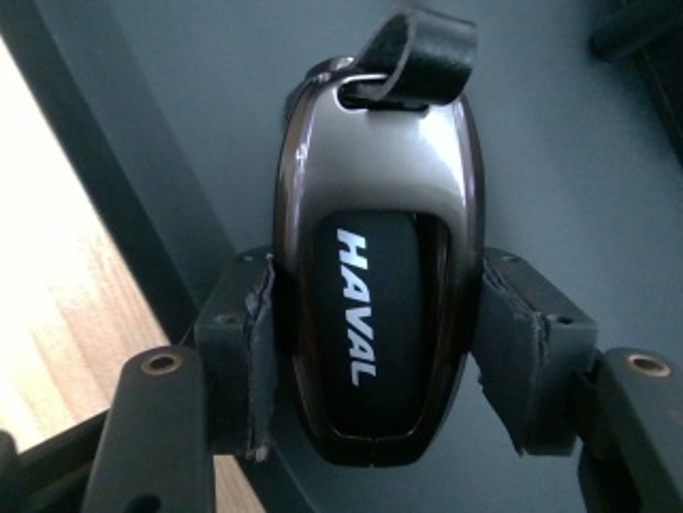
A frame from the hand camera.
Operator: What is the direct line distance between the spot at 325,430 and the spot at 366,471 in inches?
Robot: From the spot at 325,430 to the spot at 366,471 it is 2.3in.
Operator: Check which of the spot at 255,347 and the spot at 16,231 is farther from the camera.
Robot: Ranking the spot at 255,347 and the spot at 16,231 by depth, the farther comes out as the spot at 16,231.
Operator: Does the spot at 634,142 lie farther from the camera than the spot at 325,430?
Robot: yep
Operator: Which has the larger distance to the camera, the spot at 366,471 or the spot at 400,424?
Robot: Given the spot at 366,471 and the spot at 400,424, the farther one from the lens is the spot at 366,471.
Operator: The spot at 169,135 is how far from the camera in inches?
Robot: The estimated depth of the spot at 169,135 from the camera is 5.1in.
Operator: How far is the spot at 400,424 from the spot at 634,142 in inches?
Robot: The spot at 634,142 lies at a distance from the spot at 400,424 of about 4.5in.
